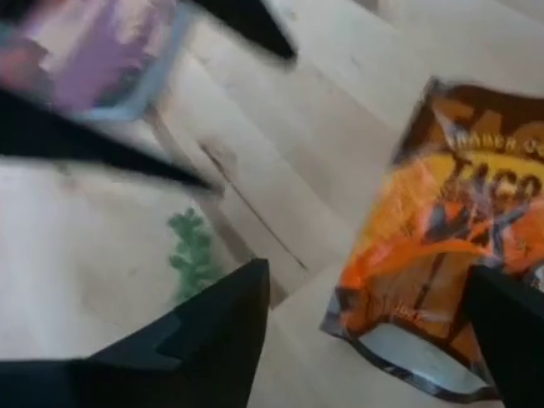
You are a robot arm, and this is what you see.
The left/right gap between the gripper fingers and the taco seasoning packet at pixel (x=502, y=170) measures 0.05 m right.
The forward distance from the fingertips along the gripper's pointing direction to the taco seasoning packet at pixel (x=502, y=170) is 0.05 m.
